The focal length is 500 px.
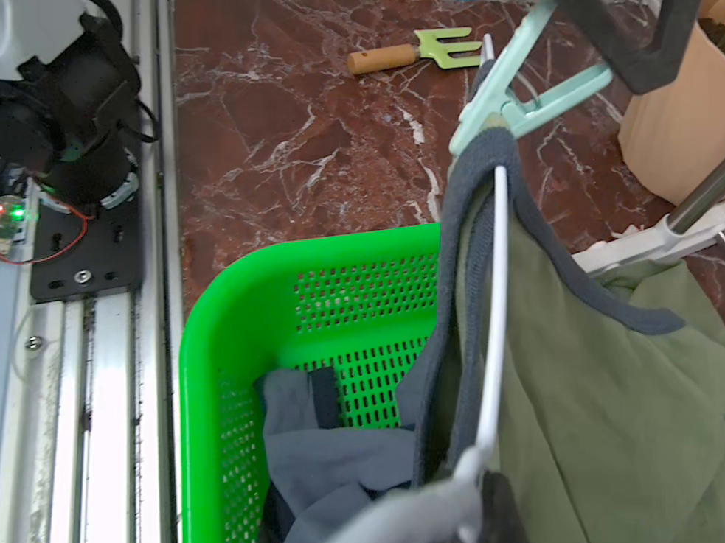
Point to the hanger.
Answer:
[497, 300]

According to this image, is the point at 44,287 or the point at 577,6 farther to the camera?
the point at 44,287

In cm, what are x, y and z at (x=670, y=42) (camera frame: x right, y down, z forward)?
(9.6, -6.6, 13.3)

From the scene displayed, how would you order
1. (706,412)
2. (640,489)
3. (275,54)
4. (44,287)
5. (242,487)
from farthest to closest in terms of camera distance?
(275,54) → (44,287) → (242,487) → (706,412) → (640,489)

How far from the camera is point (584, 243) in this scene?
0.492m

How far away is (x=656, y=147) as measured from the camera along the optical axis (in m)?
0.481

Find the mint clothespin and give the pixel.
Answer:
(512, 101)

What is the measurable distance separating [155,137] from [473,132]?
0.415 m

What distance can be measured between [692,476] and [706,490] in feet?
0.129

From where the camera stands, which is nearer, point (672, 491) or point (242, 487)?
point (672, 491)

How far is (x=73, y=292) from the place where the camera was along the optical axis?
0.429 m

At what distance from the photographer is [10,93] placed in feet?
1.112

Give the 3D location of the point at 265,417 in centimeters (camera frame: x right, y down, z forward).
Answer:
(-5.9, 8.7, 36.2)

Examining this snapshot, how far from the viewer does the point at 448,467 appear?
102 mm

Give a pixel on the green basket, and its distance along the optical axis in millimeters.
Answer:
[234, 316], 349 millimeters

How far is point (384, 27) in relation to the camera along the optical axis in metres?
0.611

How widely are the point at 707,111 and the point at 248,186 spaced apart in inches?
17.38

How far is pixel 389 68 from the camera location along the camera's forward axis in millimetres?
577

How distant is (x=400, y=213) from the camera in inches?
19.35

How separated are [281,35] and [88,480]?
1.432 feet
